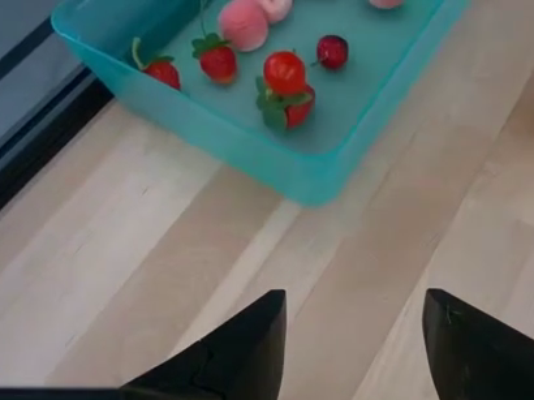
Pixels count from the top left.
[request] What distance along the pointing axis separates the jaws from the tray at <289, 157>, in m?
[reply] Around 0.104 m forward.
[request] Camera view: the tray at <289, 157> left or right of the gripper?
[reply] Going by the photo, left.
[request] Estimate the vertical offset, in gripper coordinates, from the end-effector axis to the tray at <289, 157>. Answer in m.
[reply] It's 0.024 m up.
